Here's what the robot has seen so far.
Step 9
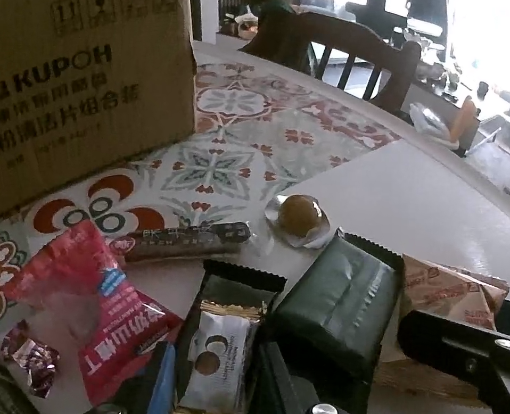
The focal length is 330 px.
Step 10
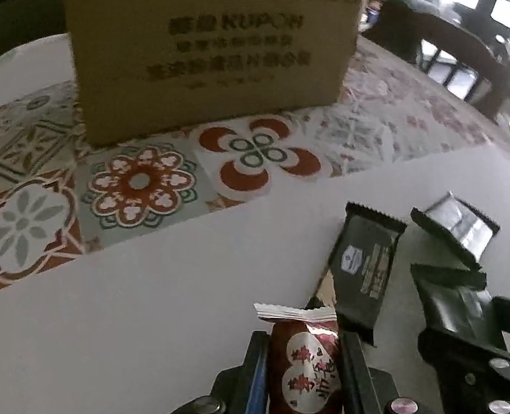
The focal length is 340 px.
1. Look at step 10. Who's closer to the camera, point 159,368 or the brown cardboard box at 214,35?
point 159,368
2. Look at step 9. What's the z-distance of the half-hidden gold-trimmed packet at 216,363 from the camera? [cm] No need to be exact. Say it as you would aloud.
eleven centimetres
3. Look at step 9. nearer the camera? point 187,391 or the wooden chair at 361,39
point 187,391
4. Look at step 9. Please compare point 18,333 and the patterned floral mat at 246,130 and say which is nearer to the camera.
point 18,333
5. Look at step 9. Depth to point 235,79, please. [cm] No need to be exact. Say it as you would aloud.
thirty-nine centimetres
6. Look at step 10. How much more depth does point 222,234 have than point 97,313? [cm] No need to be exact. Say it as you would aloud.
four centimetres
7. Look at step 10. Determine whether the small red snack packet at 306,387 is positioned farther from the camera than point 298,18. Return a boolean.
false
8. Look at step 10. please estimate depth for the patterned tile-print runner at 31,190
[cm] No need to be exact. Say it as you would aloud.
twenty-two centimetres
